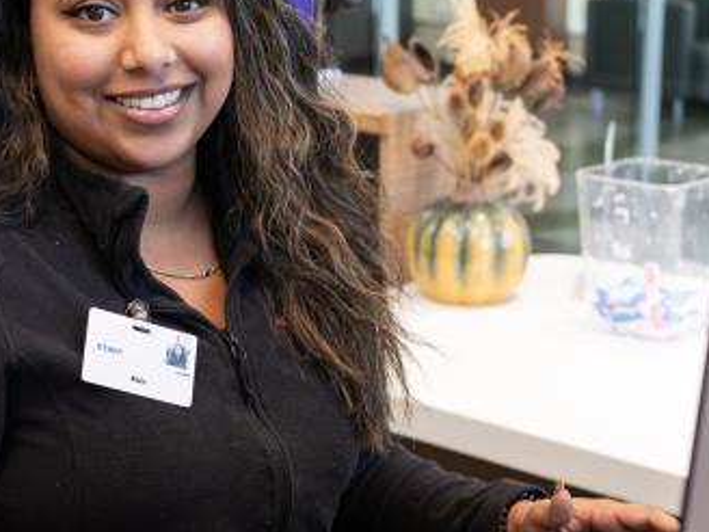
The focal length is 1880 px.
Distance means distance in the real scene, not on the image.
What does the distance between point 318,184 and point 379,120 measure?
100 centimetres

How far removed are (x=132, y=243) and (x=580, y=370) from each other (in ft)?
2.91

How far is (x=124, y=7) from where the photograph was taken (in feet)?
4.54

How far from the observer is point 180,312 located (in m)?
1.41

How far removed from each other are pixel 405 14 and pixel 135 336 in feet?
12.8

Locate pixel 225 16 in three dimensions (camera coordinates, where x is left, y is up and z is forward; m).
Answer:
(0.10, 0.19, 1.45)

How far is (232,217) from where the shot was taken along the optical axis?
60.2 inches

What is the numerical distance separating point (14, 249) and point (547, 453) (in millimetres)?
740

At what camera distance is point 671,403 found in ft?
6.65

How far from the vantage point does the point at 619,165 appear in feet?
8.09

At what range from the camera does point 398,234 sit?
8.73ft

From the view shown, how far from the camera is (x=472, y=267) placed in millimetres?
2430

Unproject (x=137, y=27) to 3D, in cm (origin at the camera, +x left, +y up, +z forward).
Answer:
(16, 17, 137)

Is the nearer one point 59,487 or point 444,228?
point 59,487

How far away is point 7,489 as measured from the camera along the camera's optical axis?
4.41ft

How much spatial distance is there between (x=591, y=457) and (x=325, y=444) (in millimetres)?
470

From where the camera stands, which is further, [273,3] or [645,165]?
[645,165]

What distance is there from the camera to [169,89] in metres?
1.41

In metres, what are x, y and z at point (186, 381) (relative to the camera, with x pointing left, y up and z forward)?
(0.12, -0.09, 1.40)

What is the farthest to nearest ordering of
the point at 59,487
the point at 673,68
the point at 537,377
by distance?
1. the point at 673,68
2. the point at 537,377
3. the point at 59,487

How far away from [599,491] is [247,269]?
533 mm

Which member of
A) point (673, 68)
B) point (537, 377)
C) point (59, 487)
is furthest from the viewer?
point (673, 68)
